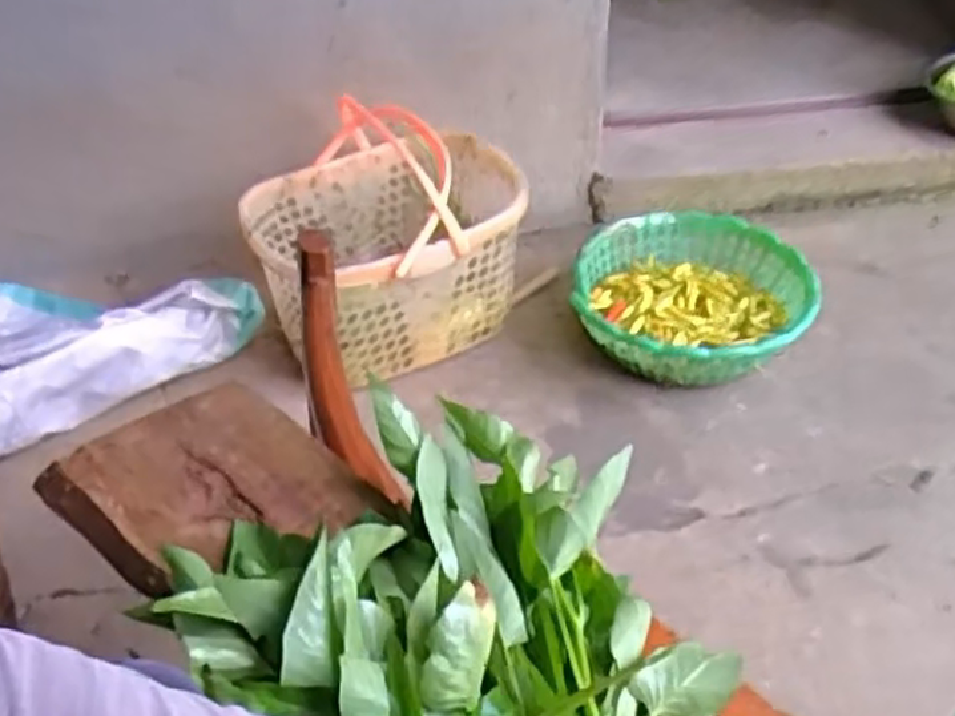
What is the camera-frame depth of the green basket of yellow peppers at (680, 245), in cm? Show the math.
Edge pixels: (569, 298), (822, 298)
True span across the view ≈ 36.8 cm
Apparent span = 822 − 569 = 253 px
Focal length ≈ 1000 px
Distance = focal length × true span / apparent span = 1000 × 36.8 / 253 = 145.5 cm
